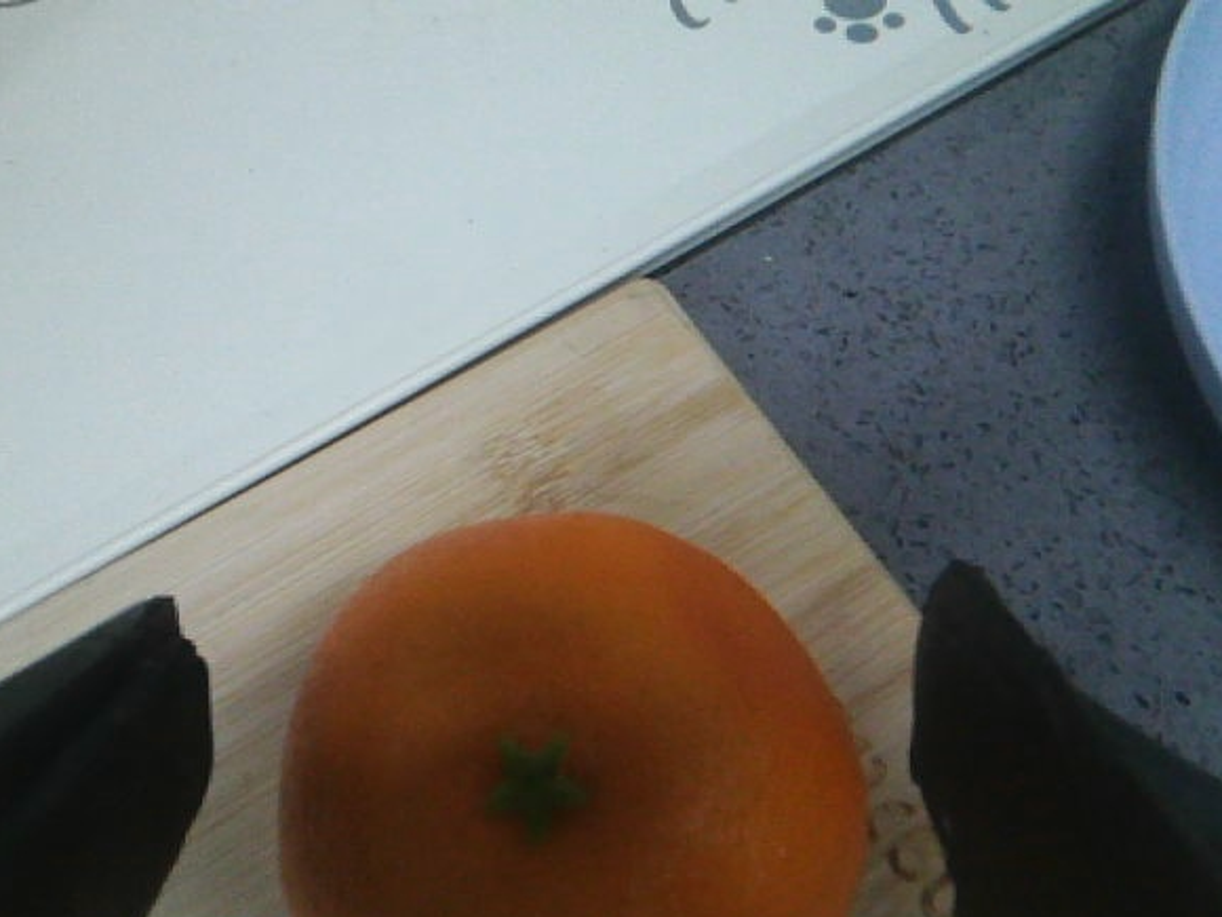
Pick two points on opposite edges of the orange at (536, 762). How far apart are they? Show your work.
Real size: about 7.2 cm
Endpoints: (285, 762), (856, 762)
Size in pixels = 856 - 285 = 571 px
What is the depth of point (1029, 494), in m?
0.200
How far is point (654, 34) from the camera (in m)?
0.252
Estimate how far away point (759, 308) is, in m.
0.218
